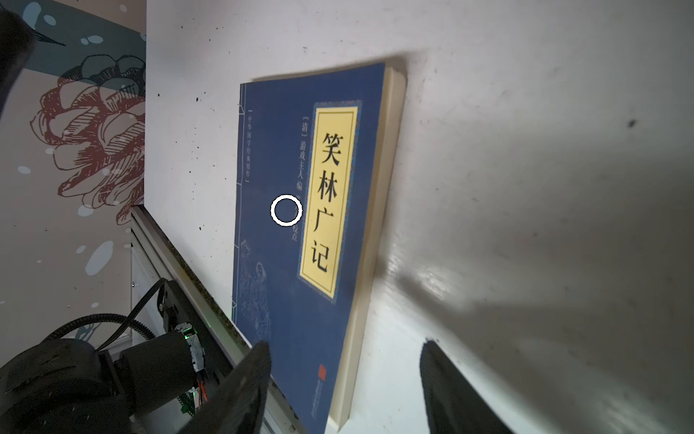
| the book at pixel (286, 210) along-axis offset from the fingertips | 78mm |
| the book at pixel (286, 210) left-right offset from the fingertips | 36mm left |
